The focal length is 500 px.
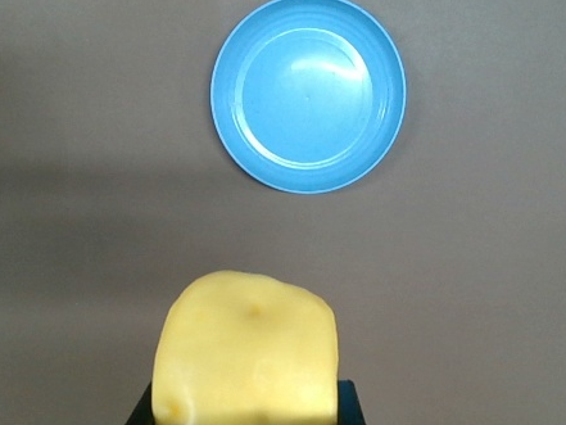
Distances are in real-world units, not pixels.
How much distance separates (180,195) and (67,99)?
0.156 metres

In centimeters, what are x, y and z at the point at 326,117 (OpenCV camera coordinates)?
(4.6, -9.9, 52.2)

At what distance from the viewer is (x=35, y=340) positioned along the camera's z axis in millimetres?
589

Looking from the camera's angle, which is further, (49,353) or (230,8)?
(49,353)

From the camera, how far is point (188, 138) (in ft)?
1.756

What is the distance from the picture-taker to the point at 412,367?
1.913ft

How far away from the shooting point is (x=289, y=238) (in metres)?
0.555

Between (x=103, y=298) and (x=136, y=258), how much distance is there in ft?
0.212

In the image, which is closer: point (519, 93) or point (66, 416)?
point (519, 93)

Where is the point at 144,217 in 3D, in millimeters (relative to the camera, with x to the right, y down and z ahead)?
(-154, 6, 554)

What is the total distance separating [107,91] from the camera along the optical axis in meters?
0.527

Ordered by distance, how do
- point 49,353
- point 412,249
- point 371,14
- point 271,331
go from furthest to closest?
point 49,353 → point 412,249 → point 371,14 → point 271,331

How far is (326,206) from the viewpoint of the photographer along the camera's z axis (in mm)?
547

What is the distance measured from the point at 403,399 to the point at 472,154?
11.80 inches

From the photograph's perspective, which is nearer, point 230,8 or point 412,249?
point 230,8

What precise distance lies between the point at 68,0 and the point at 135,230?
248 millimetres

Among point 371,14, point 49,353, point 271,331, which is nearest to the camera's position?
point 271,331

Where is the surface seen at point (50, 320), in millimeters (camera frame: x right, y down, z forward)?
(-275, 128, 583)

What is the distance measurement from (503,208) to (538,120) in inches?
3.91

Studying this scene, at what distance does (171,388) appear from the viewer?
0.420ft

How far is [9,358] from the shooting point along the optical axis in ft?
1.950

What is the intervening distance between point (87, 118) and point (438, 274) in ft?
1.383

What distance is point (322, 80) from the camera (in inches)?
20.26
